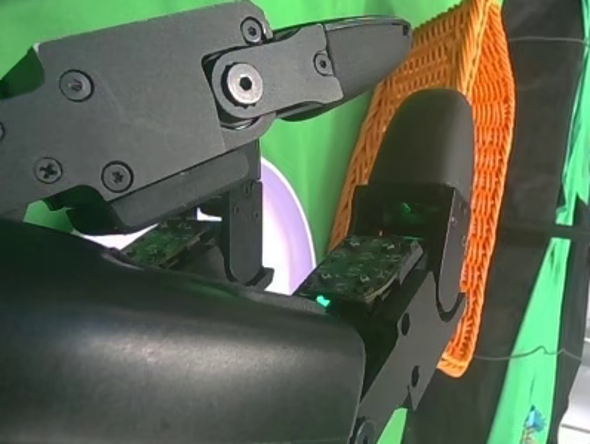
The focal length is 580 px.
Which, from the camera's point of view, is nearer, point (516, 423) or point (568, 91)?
point (516, 423)

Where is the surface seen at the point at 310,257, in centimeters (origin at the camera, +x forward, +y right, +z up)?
(36.1, 1.0, -2.2)

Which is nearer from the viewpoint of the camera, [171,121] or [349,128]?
[171,121]

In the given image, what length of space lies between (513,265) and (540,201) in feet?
0.436

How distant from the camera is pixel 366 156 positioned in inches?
17.36

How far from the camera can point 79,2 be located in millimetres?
229

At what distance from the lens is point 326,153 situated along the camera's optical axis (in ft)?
1.343

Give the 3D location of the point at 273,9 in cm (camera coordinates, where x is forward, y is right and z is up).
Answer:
(33.6, -1.2, 12.4)

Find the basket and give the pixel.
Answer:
[469,83]

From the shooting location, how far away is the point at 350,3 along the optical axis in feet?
1.360

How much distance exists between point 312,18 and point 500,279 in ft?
2.373

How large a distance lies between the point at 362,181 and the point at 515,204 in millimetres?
677

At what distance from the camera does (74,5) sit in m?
0.227

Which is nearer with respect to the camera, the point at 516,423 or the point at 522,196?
the point at 516,423

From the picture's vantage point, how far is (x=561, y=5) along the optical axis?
46.14 inches

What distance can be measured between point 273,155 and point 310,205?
62 millimetres

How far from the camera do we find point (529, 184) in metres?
1.020

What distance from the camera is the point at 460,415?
2.900 ft
